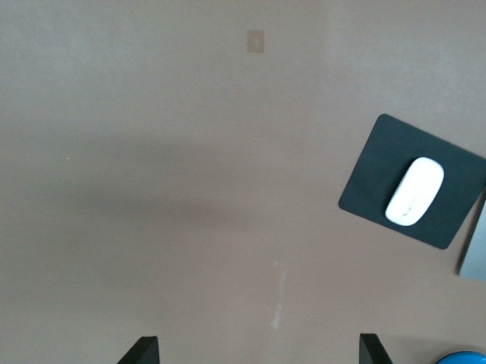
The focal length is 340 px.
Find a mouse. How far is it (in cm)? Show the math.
Pixel: (418, 188)
Opposite edges: (398, 223), (434, 160)
Apparent size = sqrt((434 - 398)**2 + (223 - 160)**2) = 73 px
Physical size ~ 11.2 cm
Distance from the camera = focal length * physical size / apparent size = 340 * 11.2 / 73 = 52.2 cm
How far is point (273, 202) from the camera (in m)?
0.558
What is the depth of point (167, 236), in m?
0.579
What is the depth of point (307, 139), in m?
0.526
